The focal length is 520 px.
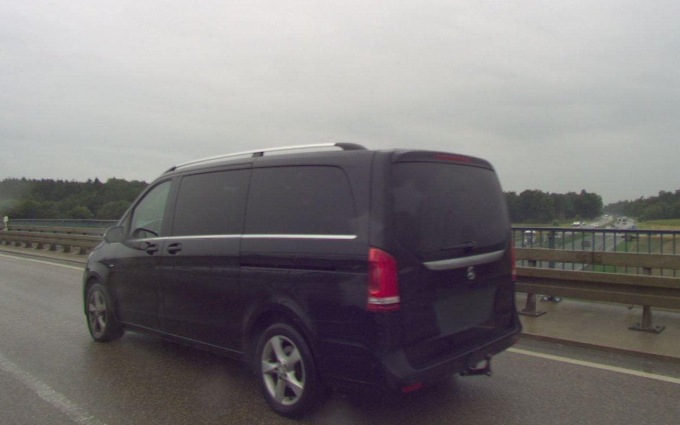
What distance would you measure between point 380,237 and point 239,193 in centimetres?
144

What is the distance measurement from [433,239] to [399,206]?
1.01ft

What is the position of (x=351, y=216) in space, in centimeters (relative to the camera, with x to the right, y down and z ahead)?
(8, 2, 311)

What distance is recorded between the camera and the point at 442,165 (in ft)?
9.26

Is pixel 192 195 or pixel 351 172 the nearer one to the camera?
pixel 351 172

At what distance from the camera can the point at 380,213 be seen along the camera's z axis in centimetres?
301

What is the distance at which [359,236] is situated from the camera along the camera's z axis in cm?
314

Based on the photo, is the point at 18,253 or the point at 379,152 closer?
the point at 379,152

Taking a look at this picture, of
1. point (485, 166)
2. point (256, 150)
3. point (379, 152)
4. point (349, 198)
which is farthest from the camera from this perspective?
point (256, 150)

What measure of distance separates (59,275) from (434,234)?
35.8 feet

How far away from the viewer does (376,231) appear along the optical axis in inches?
119

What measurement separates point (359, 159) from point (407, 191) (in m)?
0.34

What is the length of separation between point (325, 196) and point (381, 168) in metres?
0.38

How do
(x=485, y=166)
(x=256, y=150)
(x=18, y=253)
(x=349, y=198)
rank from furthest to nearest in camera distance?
1. (x=18, y=253)
2. (x=256, y=150)
3. (x=349, y=198)
4. (x=485, y=166)

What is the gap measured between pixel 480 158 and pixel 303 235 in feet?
4.48

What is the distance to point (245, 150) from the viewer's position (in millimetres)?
4318

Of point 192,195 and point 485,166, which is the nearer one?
point 485,166

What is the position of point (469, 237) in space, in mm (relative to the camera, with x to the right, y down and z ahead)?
(667, 124, 2669)

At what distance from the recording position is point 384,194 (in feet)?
10.1

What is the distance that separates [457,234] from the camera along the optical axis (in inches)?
107

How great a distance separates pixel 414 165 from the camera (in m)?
2.93

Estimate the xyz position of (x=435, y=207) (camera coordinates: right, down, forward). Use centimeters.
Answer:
(51, -3, 276)

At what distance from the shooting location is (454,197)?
8.76 feet
